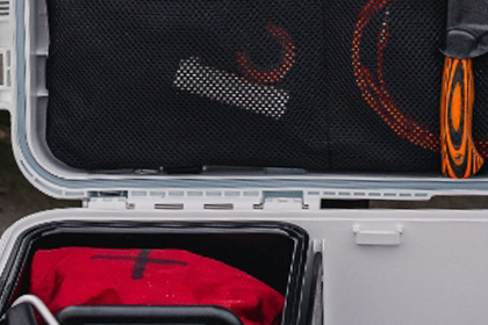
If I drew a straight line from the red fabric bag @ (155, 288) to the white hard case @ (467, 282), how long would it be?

about 0.8ft

